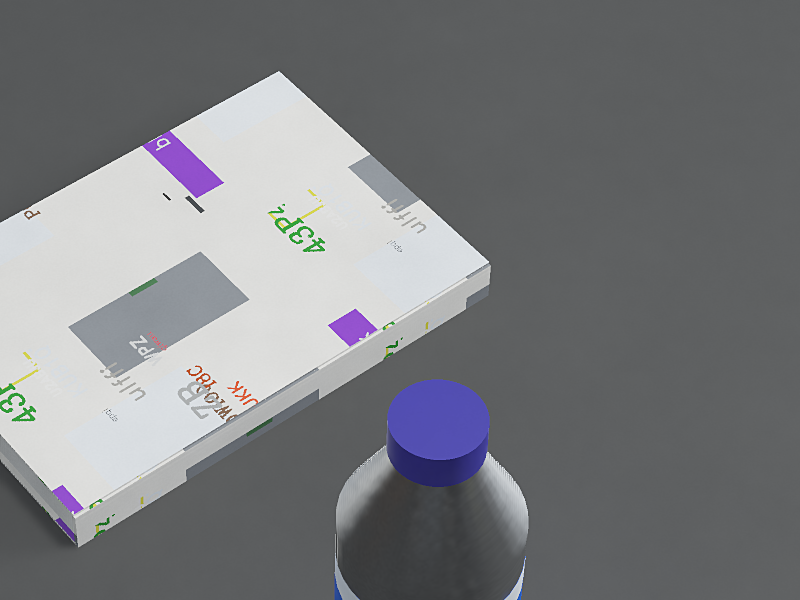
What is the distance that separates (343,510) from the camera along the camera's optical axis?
826 millimetres

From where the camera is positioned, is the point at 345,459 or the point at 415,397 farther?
the point at 345,459

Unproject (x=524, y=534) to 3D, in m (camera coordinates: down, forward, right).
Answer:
(0.071, 0.826, 0.038)

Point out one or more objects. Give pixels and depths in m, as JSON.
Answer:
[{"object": "book", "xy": [207, 300], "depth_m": 1.006}]

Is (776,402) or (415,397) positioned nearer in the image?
(415,397)

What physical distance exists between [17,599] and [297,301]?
155 millimetres

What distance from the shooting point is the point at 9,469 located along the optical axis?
3.197 feet

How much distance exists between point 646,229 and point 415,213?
93 mm

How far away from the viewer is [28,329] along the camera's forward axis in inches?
39.17

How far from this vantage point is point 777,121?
3.614ft

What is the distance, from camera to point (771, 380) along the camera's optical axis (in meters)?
1.013

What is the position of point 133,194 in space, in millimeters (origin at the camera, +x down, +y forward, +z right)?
(-40, 1040, -102)

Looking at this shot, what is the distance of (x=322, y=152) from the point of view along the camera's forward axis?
105.8 centimetres

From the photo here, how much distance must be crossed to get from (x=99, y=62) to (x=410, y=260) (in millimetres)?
176

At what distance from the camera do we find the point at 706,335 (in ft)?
3.367

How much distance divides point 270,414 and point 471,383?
3.07 inches

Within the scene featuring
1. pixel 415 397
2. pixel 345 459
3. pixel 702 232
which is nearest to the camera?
pixel 415 397

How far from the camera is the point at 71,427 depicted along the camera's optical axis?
0.966m
